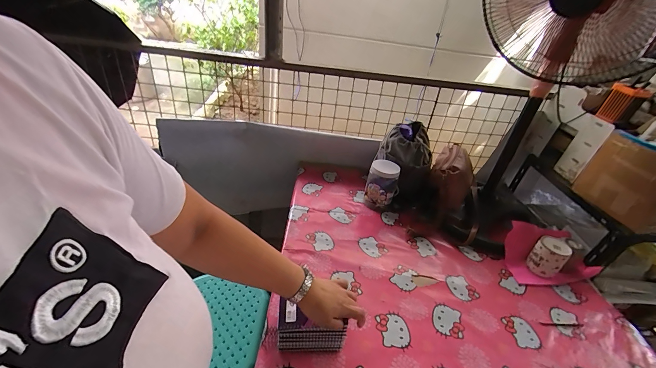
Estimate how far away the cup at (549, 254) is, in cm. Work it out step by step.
Endpoints: (562, 238), (535, 274)
Actual size: about 13.2 cm
Size in pixels = sqrt((562 - 535)^2 + (274 - 238)^2) = 45 px
Focal length: about 290 px
Depth = focal length * actual size / size in pixels = 290 * 13.2 / 45 = 85.1 cm
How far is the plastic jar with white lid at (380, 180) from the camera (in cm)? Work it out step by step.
Endpoints: (388, 160), (377, 208)
Actual size: about 17.2 cm
Size in pixels = sqrt((388 - 377)^2 + (208 - 160)^2) = 49 px
Depth = focal length * actual size / size in pixels = 290 * 17.2 / 49 = 101.8 cm
